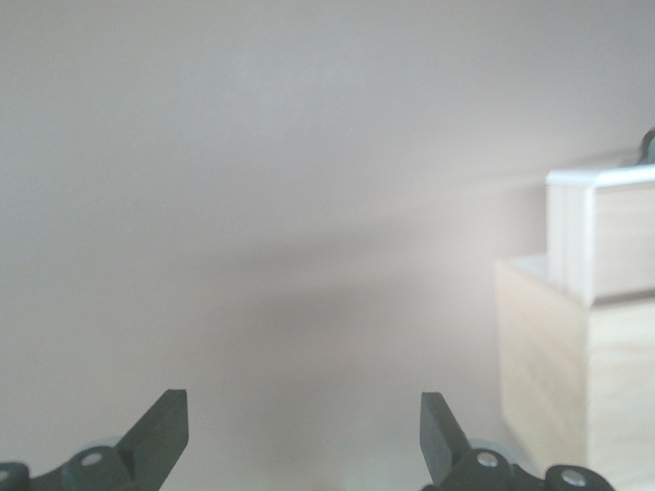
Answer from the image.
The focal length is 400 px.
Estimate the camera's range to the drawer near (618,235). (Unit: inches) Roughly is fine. ~16 inches
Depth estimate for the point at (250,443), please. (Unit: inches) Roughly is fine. ~24 inches
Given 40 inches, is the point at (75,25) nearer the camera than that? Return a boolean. True
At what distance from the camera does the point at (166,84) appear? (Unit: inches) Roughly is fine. ~19 inches
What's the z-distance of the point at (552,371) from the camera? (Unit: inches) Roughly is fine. ~17 inches
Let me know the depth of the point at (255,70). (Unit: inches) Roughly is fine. ~19 inches
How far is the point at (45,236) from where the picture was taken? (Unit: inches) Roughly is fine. ~21 inches
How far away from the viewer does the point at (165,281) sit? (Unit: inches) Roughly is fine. ~21 inches
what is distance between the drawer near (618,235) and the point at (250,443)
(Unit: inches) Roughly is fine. ~22 inches
